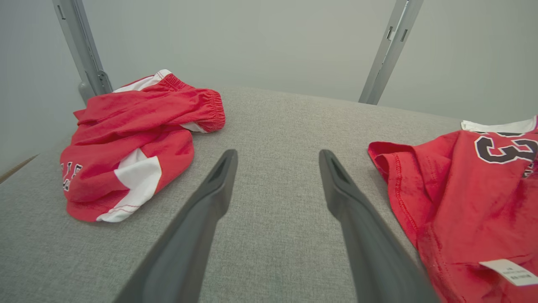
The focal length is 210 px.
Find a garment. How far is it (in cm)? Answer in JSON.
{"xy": [129, 152], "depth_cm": 20.8}
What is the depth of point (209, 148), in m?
0.260
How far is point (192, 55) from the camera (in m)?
0.687
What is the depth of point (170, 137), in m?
0.238
